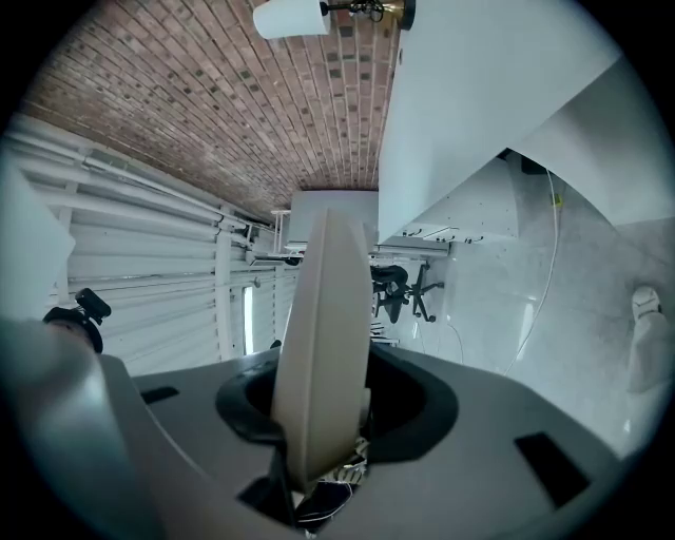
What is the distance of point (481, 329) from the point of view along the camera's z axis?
2.631 feet

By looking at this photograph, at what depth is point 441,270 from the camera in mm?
1396

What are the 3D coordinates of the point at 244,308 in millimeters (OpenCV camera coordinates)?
(-1405, 589, 2142)

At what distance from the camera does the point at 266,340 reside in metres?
3.548

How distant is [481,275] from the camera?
33.73 inches

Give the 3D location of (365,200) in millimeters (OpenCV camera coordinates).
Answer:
(232, -585, 1296)

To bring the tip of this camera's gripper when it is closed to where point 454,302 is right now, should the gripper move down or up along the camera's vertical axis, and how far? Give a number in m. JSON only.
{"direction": "down", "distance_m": 0.226}

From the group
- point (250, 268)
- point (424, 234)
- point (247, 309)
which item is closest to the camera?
point (424, 234)

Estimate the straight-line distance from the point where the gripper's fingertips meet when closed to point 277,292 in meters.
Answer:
4.133

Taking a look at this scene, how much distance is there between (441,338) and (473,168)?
63.02 inches

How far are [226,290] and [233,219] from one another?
1017 mm

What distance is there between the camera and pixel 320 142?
2.659ft

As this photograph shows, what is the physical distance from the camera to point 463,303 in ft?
3.382

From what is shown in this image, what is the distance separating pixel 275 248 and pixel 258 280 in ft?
2.828

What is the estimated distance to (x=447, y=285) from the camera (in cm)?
127.0

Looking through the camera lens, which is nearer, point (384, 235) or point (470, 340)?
point (384, 235)

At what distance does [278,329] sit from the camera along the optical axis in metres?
3.996

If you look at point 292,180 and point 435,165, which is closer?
point 435,165

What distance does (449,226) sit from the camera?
1.915 ft

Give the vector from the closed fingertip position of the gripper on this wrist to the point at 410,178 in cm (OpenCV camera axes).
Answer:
(19.7, -29.1, 25.9)

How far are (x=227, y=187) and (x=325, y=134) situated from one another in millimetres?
1192

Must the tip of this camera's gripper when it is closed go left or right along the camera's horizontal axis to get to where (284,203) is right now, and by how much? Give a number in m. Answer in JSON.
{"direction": "left", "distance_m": 0.656}

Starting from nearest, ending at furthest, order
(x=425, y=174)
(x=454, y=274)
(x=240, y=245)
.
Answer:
(x=425, y=174) < (x=454, y=274) < (x=240, y=245)

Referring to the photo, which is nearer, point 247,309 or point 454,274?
point 454,274

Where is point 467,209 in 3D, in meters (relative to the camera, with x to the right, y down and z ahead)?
(0.575, -0.266, 0.570)

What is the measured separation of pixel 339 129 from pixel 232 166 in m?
0.872

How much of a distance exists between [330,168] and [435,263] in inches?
53.24
